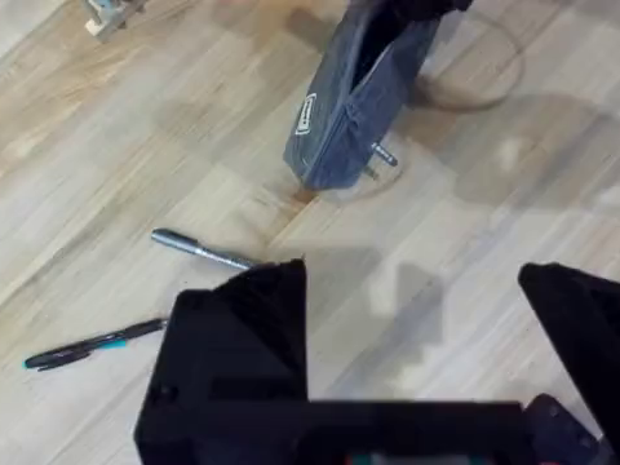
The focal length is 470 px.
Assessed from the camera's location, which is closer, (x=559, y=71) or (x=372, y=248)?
(x=372, y=248)

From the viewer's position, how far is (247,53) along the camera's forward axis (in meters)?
0.478

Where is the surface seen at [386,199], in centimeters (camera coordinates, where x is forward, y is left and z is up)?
(46.8, -7.6, 3.3)

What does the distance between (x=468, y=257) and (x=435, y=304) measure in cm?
5.7

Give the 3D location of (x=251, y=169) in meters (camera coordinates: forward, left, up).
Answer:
(0.465, 0.058, 0.062)

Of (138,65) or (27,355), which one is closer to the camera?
(27,355)

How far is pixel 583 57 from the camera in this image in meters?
0.495

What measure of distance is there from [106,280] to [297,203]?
197 millimetres

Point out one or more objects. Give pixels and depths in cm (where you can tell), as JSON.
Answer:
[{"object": "small pale label", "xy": [306, 114], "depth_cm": 42.4}, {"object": "teal band", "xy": [115, 344]}]

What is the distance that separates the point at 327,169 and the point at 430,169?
122 millimetres

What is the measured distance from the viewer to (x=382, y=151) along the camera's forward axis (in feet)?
1.514

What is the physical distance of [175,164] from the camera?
0.462 m

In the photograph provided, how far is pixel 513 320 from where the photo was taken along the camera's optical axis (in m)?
0.460

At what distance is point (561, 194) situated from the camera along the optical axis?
47.7 cm

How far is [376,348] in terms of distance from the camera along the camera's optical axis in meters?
0.451

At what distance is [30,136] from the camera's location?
0.459 meters

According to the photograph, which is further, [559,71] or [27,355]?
[559,71]

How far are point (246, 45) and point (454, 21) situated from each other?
0.713ft
